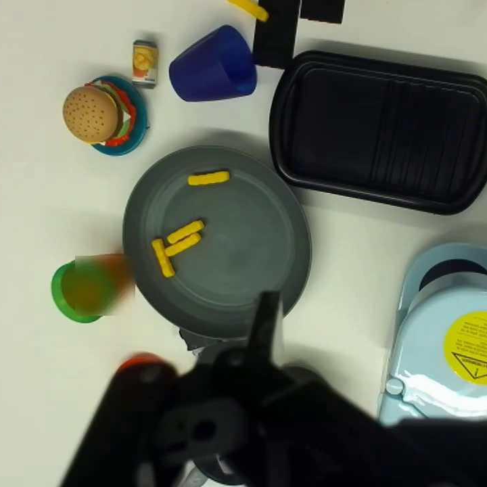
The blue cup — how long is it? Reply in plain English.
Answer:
around 0.098 metres
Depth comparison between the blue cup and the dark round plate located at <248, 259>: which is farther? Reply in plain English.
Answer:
The farther one is the dark round plate.
